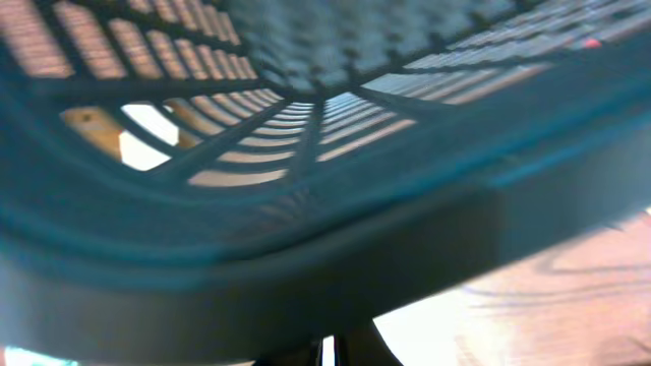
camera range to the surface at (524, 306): 36.4 centimeters
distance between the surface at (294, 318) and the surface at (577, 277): 41.1 centimeters
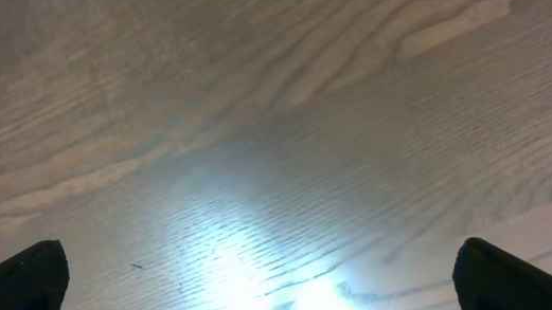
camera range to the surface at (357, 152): 31.8 centimeters
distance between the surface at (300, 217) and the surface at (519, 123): 21.7 centimeters
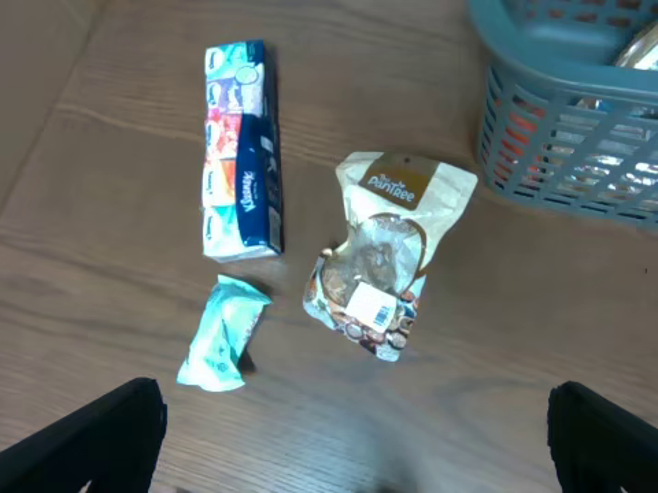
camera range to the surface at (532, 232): 48.4 centimeters
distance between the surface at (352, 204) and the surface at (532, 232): 20.3 centimeters
